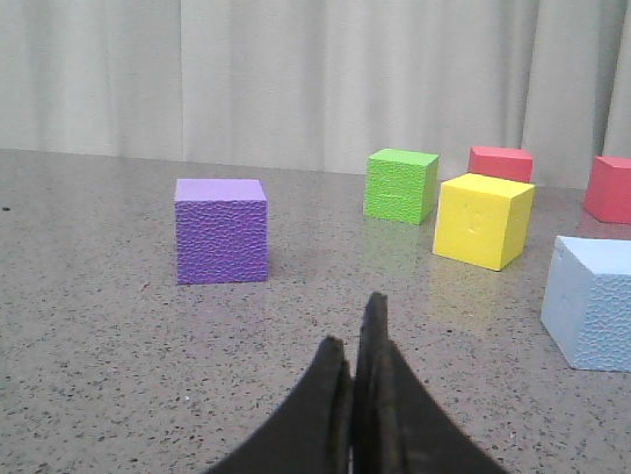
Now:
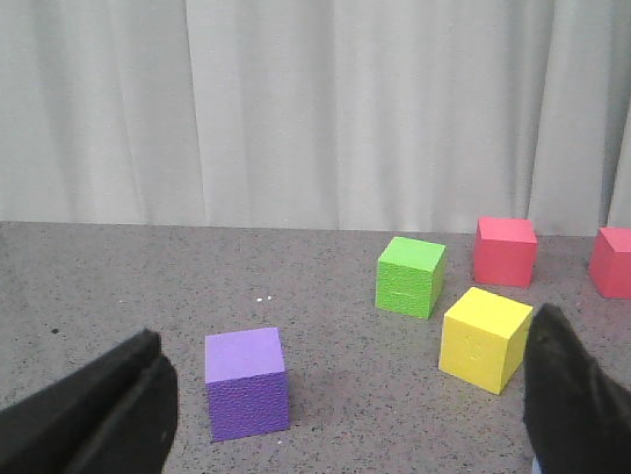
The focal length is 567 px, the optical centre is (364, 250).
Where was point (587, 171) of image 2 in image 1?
[579, 115]
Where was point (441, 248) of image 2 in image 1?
[434, 156]
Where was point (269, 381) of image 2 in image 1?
[248, 211]
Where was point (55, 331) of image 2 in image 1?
[6, 209]
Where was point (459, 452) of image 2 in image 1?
[459, 304]
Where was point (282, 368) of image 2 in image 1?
[263, 199]
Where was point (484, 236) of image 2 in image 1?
[478, 153]
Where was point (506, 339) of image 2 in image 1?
[508, 200]
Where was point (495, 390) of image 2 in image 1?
[495, 267]
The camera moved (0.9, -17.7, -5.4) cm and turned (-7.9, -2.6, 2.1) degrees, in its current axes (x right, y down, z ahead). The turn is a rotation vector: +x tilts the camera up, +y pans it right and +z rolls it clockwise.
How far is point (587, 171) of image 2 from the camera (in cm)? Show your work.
Same point in image 1: (579, 115)
Lens distortion: small
With the camera's turn undone = (579, 115) rotated by (7.9, 2.6, -2.1) degrees = (613, 17)
Parallax in y = 17 - 171 = -154 px
Pixels from centre = 17 - 250 = -233 px
Depth = (focal length · move down - pixels from centre · move ahead) / parallax = (567 · (-17.7) - (-233) · (-5.4)) / (-154) = (-10035.9 - 1258.2) / (-154) = -11294.1 / (-154) = 73.3 cm
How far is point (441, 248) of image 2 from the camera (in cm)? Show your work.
Same point in image 1: (434, 156)
Lens distortion: small
With the camera's turn undone = (434, 156) rotated by (7.9, 2.6, -2.1) degrees = (458, 69)
Parallax in y = 69 - 248 = -179 px
Pixels from centre = 69 - 250 = -181 px
Depth = (focal length · move down - pixels from centre · move ahead) / parallax = (567 · (-17.7) - (-181) · (-5.4)) / (-179) = (-10035.9 - 977.4) / (-179) = -11013.3 / (-179) = 61.5 cm
